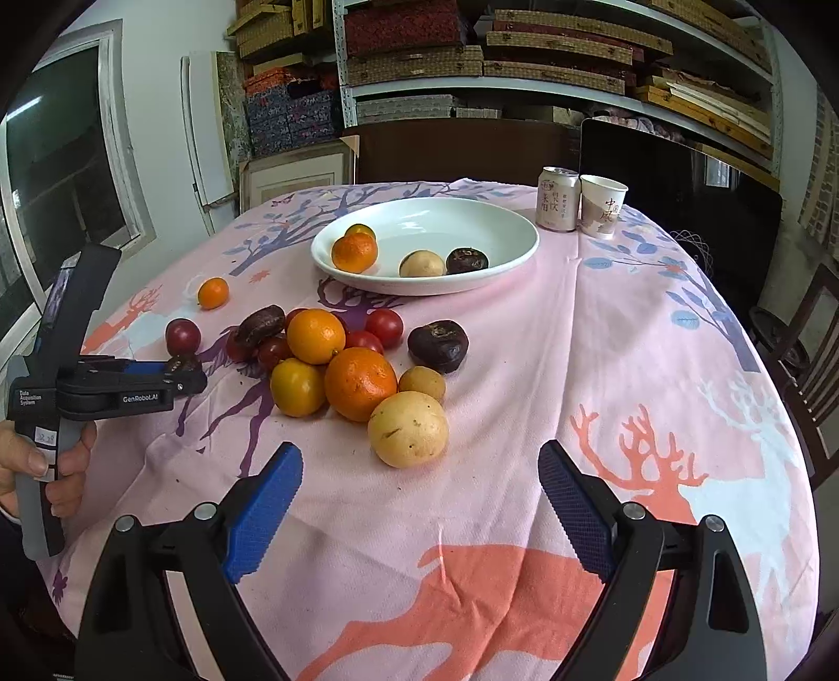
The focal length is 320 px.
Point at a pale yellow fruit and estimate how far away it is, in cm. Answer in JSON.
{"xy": [408, 430], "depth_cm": 15.8}
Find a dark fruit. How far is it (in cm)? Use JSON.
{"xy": [180, 363], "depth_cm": 22.6}
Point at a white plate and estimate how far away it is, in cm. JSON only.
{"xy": [446, 226], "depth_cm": 41.7}
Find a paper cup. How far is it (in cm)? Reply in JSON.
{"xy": [603, 206], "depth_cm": 35.9}
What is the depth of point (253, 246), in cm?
45.0
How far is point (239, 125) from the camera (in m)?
1.132
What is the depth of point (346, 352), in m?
0.190
